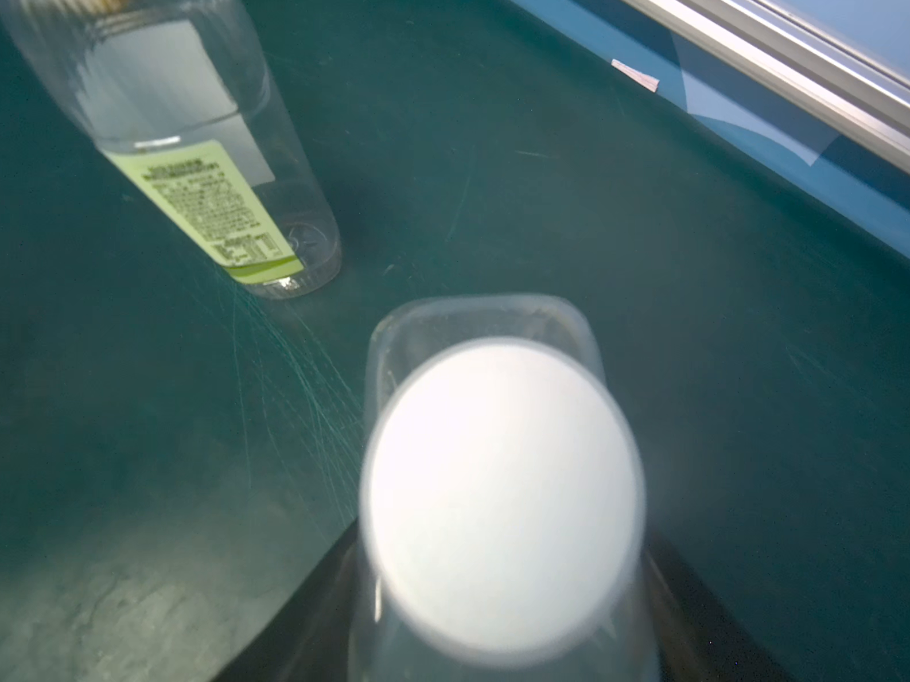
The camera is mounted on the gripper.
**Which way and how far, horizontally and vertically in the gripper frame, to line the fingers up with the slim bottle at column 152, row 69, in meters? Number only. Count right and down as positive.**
(-0.104, -0.098)

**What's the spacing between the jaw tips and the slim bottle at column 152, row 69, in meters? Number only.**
0.158

